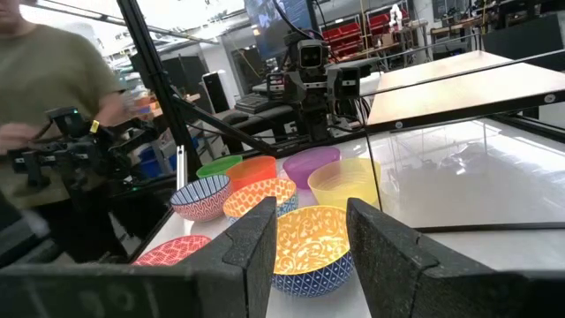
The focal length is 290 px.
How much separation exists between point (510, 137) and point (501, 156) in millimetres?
90

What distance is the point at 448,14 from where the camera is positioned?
12.154 feet

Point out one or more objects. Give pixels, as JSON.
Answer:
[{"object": "person", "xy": [45, 97]}]

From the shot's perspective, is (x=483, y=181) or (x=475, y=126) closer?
(x=483, y=181)

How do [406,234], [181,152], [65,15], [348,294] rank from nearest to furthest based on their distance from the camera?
[406,234] → [348,294] → [181,152] → [65,15]

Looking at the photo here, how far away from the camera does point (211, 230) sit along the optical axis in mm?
551

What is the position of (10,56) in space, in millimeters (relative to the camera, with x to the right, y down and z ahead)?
(-696, -266, 716)

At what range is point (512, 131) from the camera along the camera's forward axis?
577 mm

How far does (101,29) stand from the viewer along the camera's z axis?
3.467m

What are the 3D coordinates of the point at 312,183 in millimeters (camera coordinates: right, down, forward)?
(54, 40, 510)

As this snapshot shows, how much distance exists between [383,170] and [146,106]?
235.2cm

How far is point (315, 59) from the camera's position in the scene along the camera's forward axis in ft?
1.888

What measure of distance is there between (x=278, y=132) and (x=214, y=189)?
73.4 centimetres

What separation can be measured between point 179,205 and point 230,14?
14.231 ft

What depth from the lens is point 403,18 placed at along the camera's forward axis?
3.875m

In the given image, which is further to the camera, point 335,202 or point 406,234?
point 335,202

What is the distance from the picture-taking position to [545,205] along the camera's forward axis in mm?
364

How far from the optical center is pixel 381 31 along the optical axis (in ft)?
12.982
